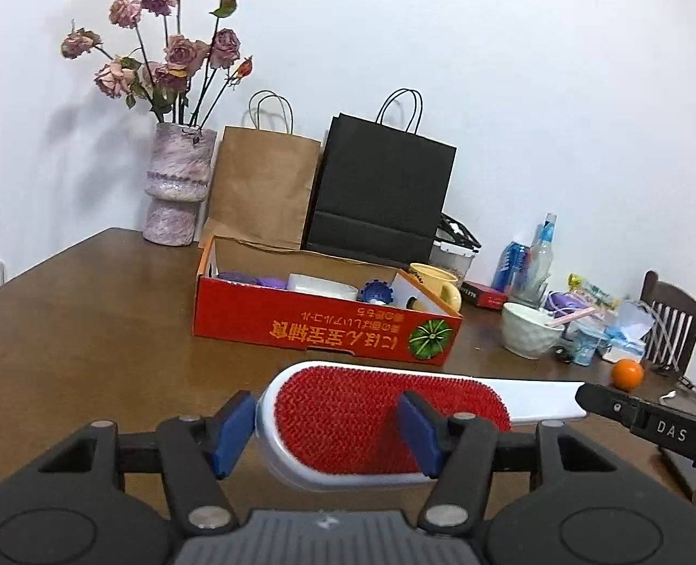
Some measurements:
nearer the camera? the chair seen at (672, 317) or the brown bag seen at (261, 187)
the brown bag

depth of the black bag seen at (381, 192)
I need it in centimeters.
78.9 cm

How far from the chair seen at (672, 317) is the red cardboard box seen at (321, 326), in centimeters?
120.7 cm

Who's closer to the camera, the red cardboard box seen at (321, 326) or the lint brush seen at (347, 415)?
the lint brush

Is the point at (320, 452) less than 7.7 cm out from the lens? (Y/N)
N

